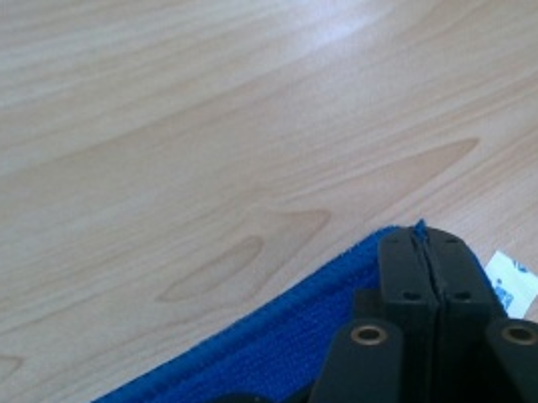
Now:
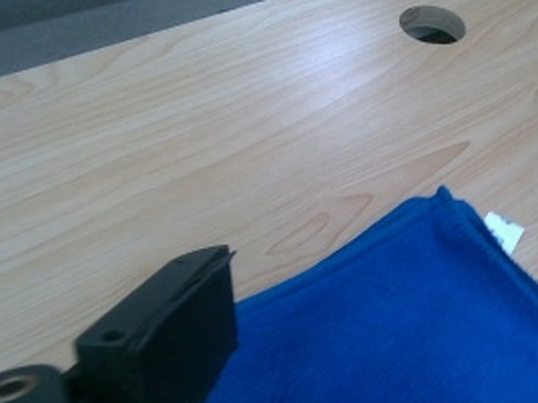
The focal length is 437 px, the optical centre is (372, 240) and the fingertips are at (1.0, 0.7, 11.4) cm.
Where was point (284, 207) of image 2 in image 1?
[196, 223]
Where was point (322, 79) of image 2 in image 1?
[280, 25]
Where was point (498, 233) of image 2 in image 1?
[507, 286]
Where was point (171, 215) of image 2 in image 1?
[18, 225]
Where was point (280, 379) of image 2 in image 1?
out of view
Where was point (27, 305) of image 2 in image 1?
out of view
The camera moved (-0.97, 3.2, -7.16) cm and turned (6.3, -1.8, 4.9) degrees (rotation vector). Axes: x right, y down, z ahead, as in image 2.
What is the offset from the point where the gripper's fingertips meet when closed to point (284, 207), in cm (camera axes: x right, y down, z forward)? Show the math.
Match in image 1: (196, 223)
Lens distortion: small
Corrected for the turn = (196, 223) rotated by (-6.3, 1.8, -4.9) degrees = (212, 285)
Parallax in y = 285 - 207 = 78 px
Pixels from centre = 285 - 240 = 45 px
Depth = (focal length × move down - pixels from centre × move ahead) / parallax = (437 × 3.2 - 45 × (-7.16)) / 78 = (1398.4 - (-322.2)) / 78 = 1720.6 / 78 = 22.1 cm
Right of the camera = (x - centre x) × depth / focal length = (284 - 372) × 22.1 / 437 = -4.5 cm
Down from the camera = (y - centre y) × depth / focal length = (207 - 240) × 22.1 / 437 = -1.7 cm
Offset = (right, down, depth) - fingertips = (-4.5, -1.7, 22.1) - (1.0, 0.7, 11.4) = (-5.5, -2.4, 10.7) cm
If I closed now, would that point be between the fingertips? no
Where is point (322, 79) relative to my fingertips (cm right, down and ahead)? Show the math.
Match in image 1: (280, 25)
Lens distortion: small
Corrected for the turn = (280, 25) rotated by (-6.3, 1.8, -4.9) degrees = (283, 90)
Parallax in x = 283 - 322 = -39 px
Pixels from centre = 283 - 372 = -89 px
Depth = (focal length × move right - pixels from centre × move ahead) / parallax = (437 × (-0.97) - (-89) × (-7.16)) / (-39) = (-423.89 - 637.24) / (-39) = -1061.13 / (-39) = 27.2 cm
Right of the camera = (x - centre x) × depth / focal length = (322 - 372) × 27.2 / 437 = -3.1 cm
Down from the camera = (y - centre y) × depth / focal length = (79 - 240) × 27.2 / 437 = -10.0 cm
Offset = (right, down, depth) - fingertips = (-3.1, -10.0, 27.2) - (1.0, 0.7, 11.4) = (-4.1, -10.7, 15.8) cm
If I closed now, would that point be between the fingertips? no
